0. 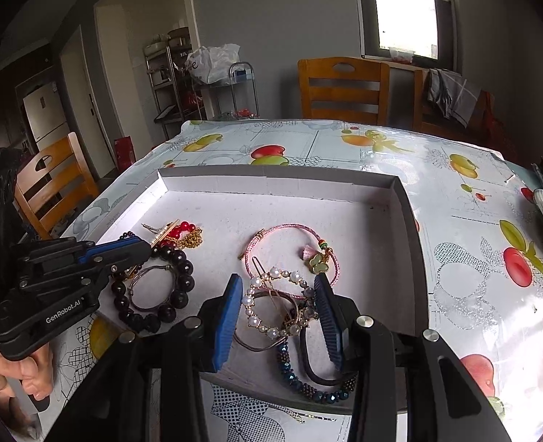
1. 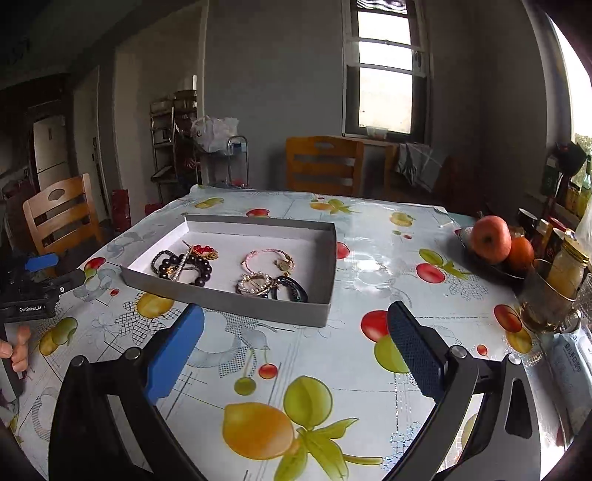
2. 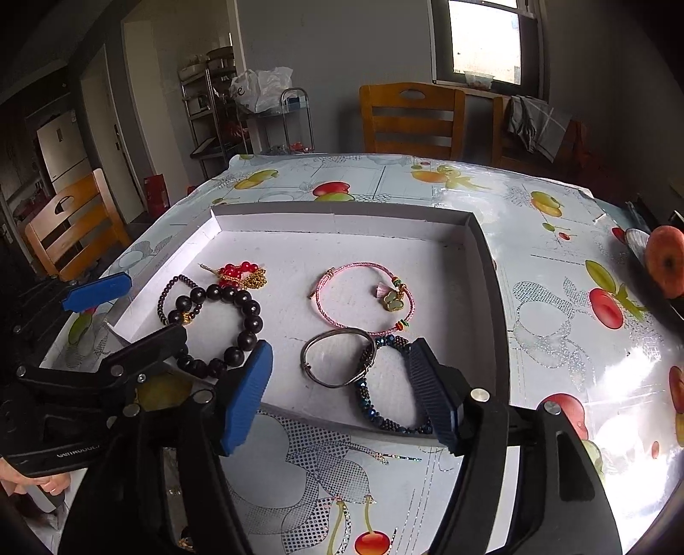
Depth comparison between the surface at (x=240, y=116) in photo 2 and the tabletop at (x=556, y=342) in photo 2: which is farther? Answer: The surface at (x=240, y=116) in photo 2.
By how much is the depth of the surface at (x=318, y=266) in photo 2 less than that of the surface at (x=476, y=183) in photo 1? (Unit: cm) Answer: 77.5 centimeters.
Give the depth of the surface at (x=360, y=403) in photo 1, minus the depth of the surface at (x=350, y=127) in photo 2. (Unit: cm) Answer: -93.8 centimeters.
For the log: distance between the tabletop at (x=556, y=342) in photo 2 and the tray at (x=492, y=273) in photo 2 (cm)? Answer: 8.4 centimeters.
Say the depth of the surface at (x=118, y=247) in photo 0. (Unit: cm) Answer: 13.8 centimeters.
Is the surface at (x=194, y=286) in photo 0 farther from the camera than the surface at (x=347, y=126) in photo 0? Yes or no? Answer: No.
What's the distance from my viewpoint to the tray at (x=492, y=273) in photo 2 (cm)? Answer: 15.8 centimeters.
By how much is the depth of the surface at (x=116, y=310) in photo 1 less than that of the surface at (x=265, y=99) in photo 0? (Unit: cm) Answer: 91.0 centimeters.
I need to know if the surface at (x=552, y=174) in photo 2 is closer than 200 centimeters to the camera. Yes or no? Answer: Yes.
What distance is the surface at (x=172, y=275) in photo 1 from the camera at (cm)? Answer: 29.5 centimeters.
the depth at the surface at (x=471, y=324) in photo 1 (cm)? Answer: 21.0 centimeters.
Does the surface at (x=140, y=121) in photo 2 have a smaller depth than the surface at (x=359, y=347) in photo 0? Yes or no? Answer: No.
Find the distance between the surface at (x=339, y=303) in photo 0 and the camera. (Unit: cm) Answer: 8.8 centimeters.
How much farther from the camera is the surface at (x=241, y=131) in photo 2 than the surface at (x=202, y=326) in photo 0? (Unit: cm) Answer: 203.8 centimeters.
